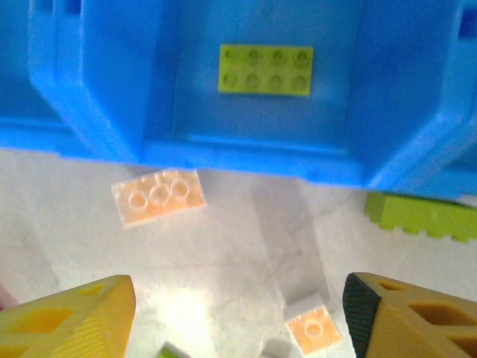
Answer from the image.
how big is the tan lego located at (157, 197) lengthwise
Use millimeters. 64 millimeters
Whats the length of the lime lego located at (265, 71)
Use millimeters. 64 millimeters
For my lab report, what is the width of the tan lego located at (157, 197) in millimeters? 31 millimeters
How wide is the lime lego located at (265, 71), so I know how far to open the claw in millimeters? 33 millimeters
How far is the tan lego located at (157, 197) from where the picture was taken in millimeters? 211 millimeters
